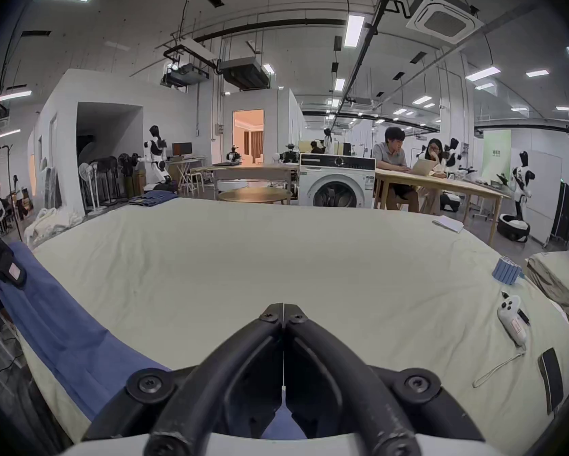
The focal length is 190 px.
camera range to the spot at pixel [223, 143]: 613cm
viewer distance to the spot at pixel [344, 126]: 708cm
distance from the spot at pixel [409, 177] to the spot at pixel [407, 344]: 143cm
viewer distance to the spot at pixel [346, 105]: 686cm
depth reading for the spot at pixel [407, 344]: 24cm
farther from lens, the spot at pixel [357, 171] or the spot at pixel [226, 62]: the spot at pixel [226, 62]
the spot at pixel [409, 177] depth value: 128cm
